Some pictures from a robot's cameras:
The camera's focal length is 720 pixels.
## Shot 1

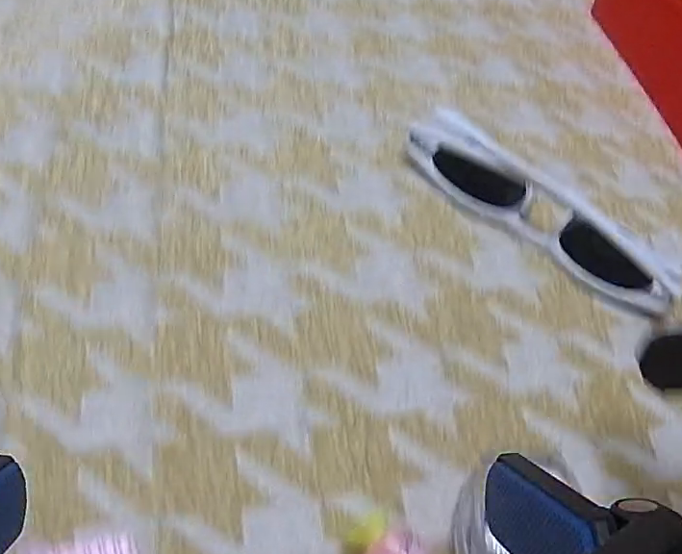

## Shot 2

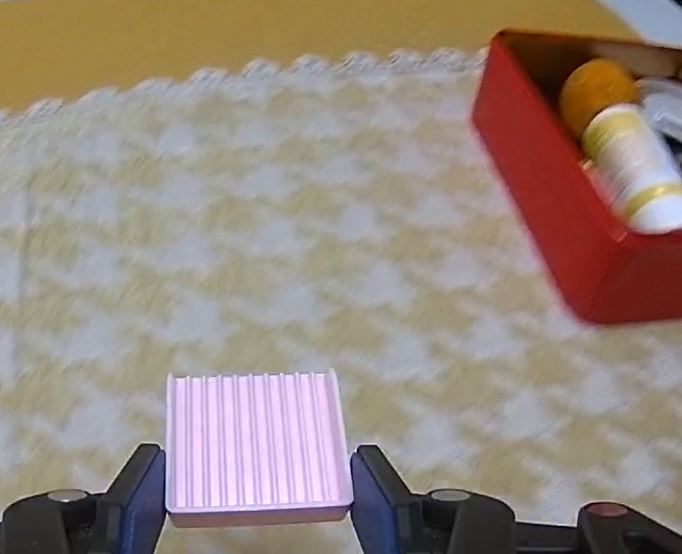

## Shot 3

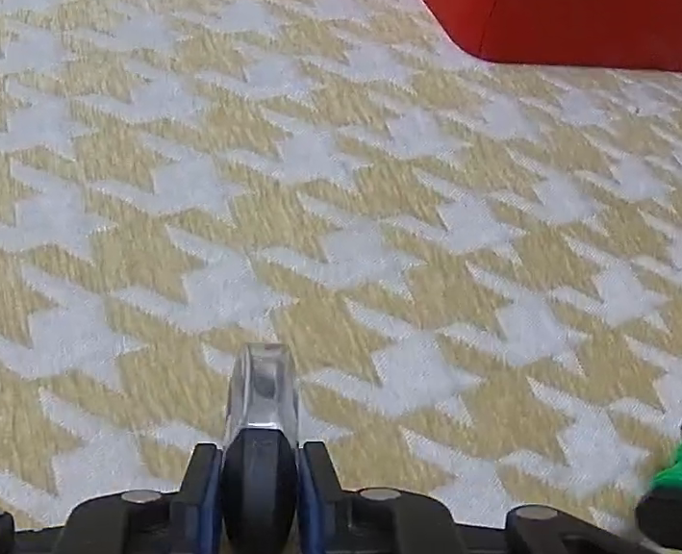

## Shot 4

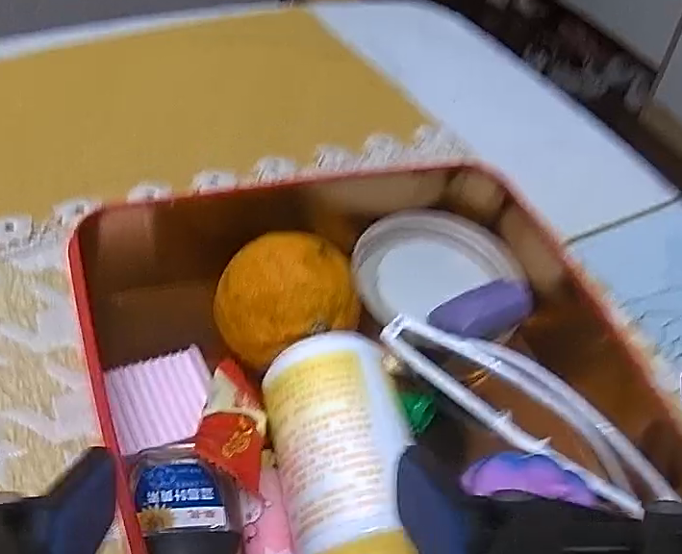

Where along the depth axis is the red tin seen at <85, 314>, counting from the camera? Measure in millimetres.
218mm
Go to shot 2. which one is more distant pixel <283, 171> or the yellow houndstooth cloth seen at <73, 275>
Pixel <283, 171>
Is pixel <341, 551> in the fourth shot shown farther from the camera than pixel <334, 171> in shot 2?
Nope
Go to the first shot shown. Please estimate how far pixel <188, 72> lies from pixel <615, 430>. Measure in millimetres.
237mm
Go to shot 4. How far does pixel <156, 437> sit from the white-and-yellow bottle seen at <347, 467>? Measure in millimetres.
77mm
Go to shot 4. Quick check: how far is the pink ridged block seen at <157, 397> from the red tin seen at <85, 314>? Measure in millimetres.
56mm
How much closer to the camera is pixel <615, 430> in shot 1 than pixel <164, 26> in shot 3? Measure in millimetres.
51mm
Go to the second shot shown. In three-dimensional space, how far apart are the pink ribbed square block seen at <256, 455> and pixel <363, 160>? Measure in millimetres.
285mm
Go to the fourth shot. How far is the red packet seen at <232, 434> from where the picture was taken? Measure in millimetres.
223mm
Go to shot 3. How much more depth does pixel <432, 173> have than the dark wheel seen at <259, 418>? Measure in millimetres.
118mm
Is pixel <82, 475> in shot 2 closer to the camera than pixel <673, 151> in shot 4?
Yep
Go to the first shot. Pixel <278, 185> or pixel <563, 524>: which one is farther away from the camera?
Pixel <278, 185>
